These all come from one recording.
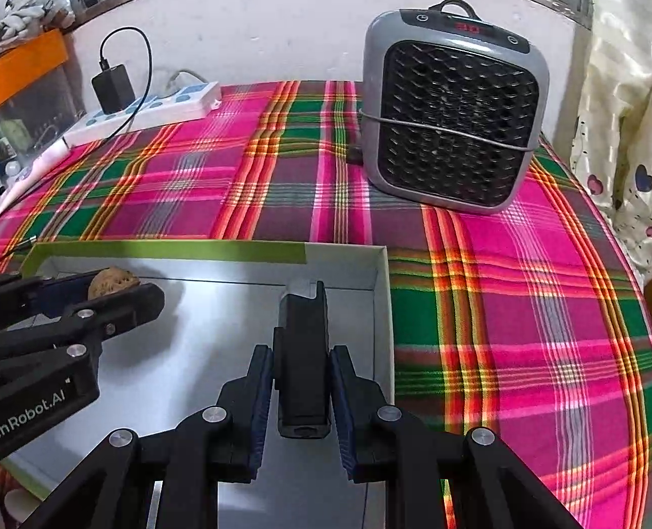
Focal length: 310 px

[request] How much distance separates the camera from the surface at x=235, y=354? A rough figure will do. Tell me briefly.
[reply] It's roughly 0.14 m from the lens.
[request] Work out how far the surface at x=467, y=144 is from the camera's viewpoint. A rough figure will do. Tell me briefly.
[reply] Maybe 0.16 m.
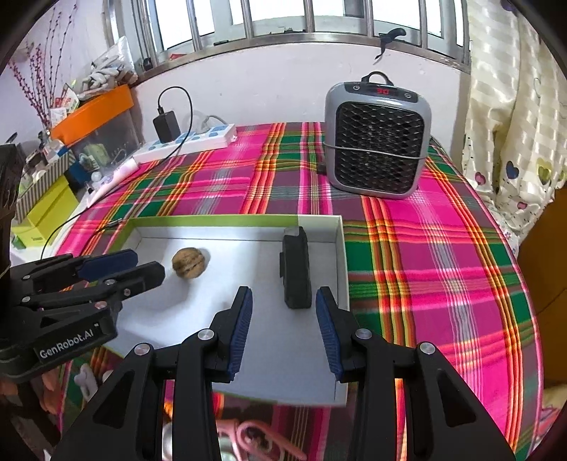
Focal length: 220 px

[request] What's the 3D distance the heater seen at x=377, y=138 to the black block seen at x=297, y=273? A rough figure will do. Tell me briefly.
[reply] My estimate is 0.16 m.
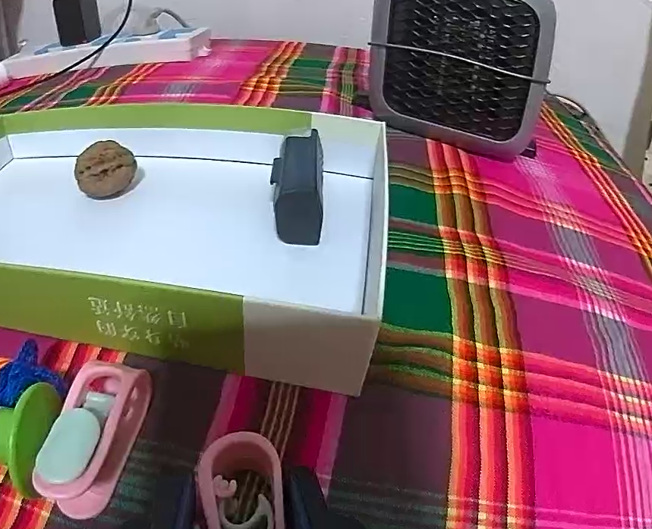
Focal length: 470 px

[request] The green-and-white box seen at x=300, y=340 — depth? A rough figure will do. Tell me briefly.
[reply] The depth is 0.13 m.
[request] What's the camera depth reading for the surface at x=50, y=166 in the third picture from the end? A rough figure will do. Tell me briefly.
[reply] Somewhere near 0.29 m.
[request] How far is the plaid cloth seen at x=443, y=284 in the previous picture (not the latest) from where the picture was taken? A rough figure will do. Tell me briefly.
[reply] Somewhere near 0.16 m.
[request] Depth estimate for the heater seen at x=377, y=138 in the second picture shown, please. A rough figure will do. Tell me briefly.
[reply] About 0.19 m.
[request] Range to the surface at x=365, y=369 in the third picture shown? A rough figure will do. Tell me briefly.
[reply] It's about 0.14 m away.
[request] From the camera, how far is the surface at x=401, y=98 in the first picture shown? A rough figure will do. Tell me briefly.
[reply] Roughly 0.16 m.
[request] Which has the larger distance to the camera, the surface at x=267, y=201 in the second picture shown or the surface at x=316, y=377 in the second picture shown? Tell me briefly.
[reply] The surface at x=267, y=201 in the second picture shown sits farther back.
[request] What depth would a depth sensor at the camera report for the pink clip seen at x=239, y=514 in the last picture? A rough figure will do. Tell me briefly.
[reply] Looks like 0.10 m.
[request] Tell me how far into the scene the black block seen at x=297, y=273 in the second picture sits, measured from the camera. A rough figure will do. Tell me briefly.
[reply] Somewhere near 0.16 m.
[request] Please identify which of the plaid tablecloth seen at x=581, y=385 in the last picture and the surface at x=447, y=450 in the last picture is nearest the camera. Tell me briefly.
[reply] It looks like the surface at x=447, y=450 in the last picture is nearer.
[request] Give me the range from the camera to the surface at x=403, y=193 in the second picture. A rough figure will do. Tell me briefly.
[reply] Approximately 0.22 m.
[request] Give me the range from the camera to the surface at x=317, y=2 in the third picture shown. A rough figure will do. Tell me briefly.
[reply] The camera is 0.54 m from the surface at x=317, y=2 in the third picture shown.
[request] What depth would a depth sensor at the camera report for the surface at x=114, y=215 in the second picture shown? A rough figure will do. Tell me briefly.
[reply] That's 0.29 m.
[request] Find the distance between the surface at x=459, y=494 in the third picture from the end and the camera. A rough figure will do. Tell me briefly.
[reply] Depth: 0.06 m.
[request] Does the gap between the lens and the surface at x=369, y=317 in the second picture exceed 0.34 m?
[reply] no
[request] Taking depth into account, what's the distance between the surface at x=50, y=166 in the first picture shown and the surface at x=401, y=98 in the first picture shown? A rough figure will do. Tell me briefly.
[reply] approx 0.44 m
